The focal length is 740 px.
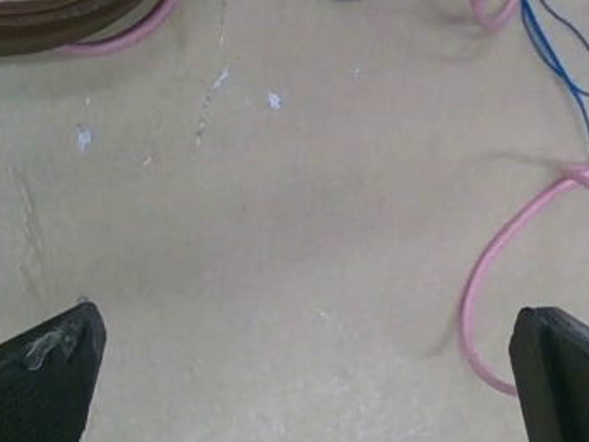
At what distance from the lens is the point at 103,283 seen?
260 mm

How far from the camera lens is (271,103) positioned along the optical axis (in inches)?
11.16

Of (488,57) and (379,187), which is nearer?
(379,187)

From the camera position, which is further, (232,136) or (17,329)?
(232,136)

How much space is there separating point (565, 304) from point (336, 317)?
117mm

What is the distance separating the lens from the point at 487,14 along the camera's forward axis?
1.056 feet

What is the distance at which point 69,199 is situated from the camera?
257 mm

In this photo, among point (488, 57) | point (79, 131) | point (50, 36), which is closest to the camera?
point (50, 36)

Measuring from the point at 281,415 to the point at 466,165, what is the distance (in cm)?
13.0

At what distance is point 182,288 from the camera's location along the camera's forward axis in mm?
270

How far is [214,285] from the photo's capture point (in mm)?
274

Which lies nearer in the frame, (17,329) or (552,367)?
(552,367)

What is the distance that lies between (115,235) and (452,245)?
0.456 feet

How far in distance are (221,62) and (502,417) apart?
192 mm

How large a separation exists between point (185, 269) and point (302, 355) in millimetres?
56

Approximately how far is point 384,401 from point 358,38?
14.8 centimetres

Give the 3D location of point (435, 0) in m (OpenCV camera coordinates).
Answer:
(0.062, -0.095, 0.312)

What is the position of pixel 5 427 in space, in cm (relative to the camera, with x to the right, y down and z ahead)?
(-4.2, 3.0, 11.2)

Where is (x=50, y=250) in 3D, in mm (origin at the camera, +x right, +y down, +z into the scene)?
(-81, 10, 254)

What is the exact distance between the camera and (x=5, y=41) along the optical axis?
0.757 feet

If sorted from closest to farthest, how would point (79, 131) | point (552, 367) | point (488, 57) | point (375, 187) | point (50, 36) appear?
point (552, 367), point (50, 36), point (79, 131), point (375, 187), point (488, 57)

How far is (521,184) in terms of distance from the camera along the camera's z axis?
0.325 metres

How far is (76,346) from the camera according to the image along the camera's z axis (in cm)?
13.7
